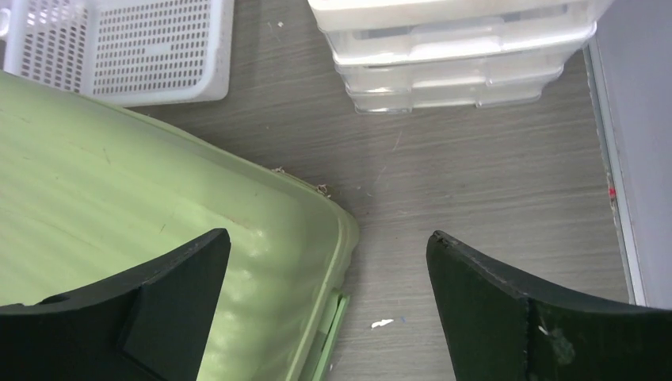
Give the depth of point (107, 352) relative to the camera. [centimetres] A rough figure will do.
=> It's 7 centimetres away.
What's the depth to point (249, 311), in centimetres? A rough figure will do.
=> Roughly 23 centimetres.
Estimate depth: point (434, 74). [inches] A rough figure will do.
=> Roughly 14 inches from the viewpoint.
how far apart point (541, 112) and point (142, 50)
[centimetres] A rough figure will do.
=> Roughly 62 centimetres.
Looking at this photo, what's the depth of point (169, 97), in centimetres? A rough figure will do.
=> About 43 centimetres from the camera.
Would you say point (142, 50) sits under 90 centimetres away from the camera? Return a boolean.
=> True
